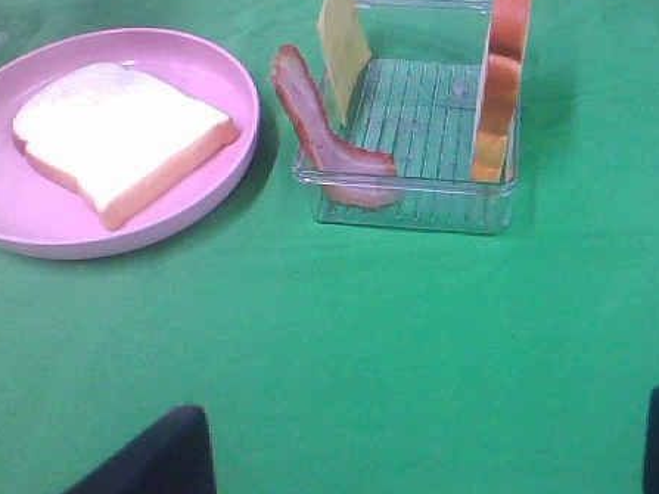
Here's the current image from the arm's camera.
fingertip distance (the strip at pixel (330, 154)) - 35.2 cm
